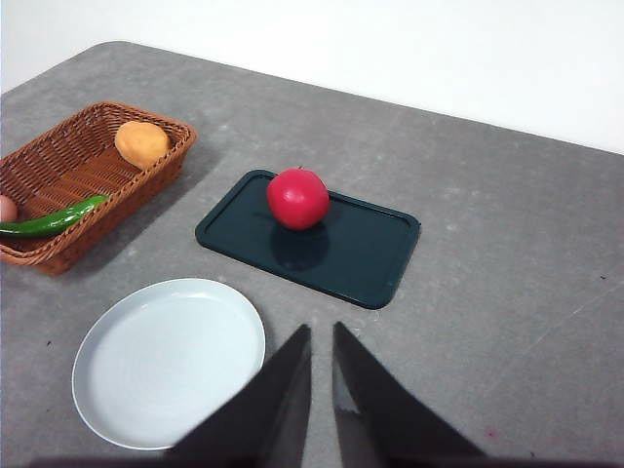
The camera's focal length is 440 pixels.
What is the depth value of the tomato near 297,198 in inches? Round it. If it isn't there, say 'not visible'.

The photo places the tomato near 297,198 at a depth of 21 inches.

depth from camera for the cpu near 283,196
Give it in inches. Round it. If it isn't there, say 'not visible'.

not visible

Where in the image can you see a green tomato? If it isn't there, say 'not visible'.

not visible

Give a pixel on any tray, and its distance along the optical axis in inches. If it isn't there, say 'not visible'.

361,255, 22 inches

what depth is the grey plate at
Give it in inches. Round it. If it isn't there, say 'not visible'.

The distance from the camera to the grey plate comes out to 18 inches.

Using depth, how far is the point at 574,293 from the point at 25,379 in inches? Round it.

The distance from the point at 574,293 to the point at 25,379 is 24 inches.

